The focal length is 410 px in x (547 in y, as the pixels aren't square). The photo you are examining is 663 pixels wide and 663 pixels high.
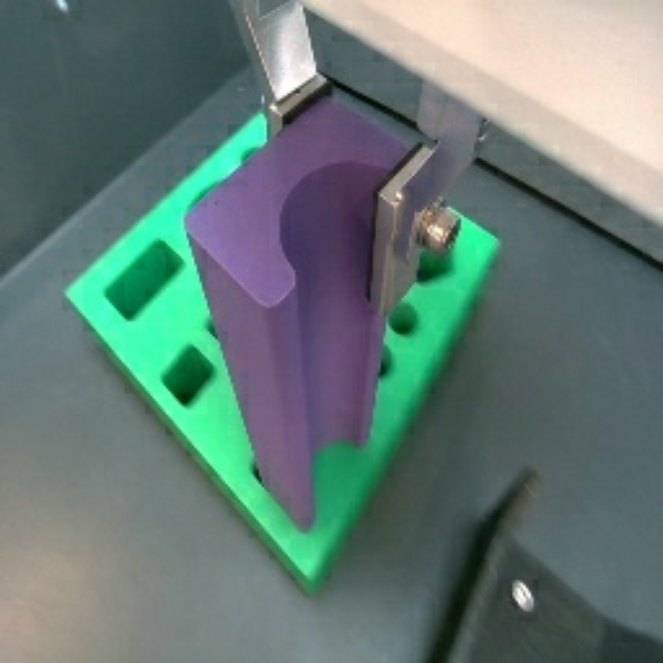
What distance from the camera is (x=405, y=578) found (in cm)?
25.3

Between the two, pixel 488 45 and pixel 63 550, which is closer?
pixel 488 45

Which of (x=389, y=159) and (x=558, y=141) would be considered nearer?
(x=558, y=141)

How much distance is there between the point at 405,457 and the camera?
287 millimetres

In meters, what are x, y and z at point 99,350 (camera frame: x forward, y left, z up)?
(0.325, 0.181, -0.012)

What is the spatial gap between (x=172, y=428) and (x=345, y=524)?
4.85 inches

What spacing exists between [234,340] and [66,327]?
0.282 m

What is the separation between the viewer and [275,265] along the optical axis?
0.334 ft

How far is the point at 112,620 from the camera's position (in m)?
0.243

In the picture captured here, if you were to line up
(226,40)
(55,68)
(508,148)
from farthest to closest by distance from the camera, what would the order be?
(226,40), (508,148), (55,68)

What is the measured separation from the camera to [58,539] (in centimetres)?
26.3

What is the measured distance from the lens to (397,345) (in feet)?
0.878

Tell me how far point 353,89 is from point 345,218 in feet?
1.276

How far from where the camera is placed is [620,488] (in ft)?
0.907

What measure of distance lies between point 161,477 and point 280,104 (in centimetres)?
22.6

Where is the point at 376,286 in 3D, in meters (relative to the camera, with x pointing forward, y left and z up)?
(0.122, -0.016, 0.010)

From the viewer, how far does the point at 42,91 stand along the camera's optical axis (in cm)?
33.6

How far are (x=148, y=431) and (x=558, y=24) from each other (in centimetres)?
30.0

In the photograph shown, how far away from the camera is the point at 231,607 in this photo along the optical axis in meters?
0.246

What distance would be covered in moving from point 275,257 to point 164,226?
0.239 m

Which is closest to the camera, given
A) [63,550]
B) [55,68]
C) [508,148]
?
[63,550]

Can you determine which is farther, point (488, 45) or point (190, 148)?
point (190, 148)

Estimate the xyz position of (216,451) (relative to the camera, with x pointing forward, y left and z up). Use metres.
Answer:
(0.237, 0.063, -0.053)
